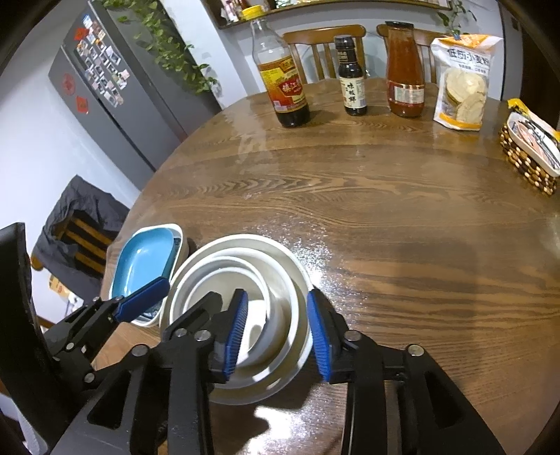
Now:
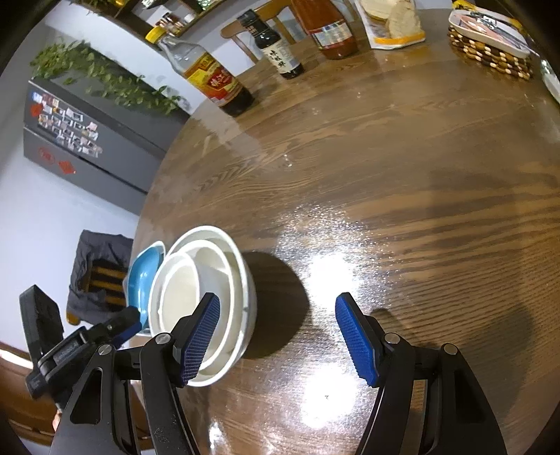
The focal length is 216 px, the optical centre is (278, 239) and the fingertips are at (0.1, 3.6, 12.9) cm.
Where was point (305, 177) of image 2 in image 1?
[356, 220]
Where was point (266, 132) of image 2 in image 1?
[320, 158]
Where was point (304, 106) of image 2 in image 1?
[363, 150]
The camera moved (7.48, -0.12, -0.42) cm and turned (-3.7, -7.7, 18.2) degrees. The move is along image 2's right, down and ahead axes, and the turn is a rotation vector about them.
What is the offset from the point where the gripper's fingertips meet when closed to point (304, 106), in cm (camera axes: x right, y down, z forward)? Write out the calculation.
Same point in image 1: (363, 150)
Lens distortion: too large to triangulate
Estimated depth ≈ 25.9 cm
Right of the camera ≈ 3.6 cm
Down from the camera ≈ -18.5 cm
From the fingertips = (right, down, depth) - fingertips = (3.6, -18.5, 25.9) - (0.1, 3.6, 12.9) = (3.5, -22.1, 13.0) cm
If I closed now, would that point be between the fingertips? no
